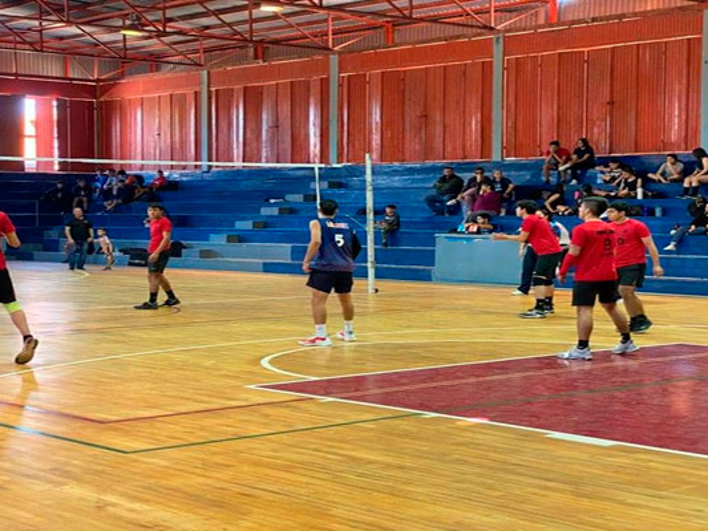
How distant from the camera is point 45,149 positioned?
44835mm

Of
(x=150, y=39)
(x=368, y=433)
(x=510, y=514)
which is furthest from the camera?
(x=150, y=39)

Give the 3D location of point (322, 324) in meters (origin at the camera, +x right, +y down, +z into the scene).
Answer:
(-0.37, 0.68, 13.12)

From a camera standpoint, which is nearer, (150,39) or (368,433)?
(368,433)

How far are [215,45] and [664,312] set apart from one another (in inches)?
1069

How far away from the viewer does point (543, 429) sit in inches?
315

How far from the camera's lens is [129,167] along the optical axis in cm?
4482

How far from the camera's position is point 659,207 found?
26679 mm

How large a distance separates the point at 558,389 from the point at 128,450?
4.16 m

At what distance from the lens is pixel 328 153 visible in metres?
38.9

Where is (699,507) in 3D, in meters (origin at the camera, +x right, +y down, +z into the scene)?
(1.74, 1.22, 5.79)

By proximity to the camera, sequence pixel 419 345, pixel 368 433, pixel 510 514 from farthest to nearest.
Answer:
pixel 419 345 > pixel 368 433 > pixel 510 514

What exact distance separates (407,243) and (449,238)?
2.91 metres

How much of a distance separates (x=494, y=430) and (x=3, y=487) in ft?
11.2

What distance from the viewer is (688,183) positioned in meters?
26.8

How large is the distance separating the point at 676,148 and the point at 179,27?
18198 millimetres

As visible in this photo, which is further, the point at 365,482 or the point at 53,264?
the point at 53,264

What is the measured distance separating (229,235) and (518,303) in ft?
48.9

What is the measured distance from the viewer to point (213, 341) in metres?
13.6

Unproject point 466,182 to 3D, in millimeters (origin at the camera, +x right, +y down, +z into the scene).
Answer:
(2991, -2201, 30339)

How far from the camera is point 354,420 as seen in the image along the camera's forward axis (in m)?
8.35

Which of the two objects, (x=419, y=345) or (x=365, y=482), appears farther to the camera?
(x=419, y=345)

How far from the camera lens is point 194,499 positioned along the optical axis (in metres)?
5.92
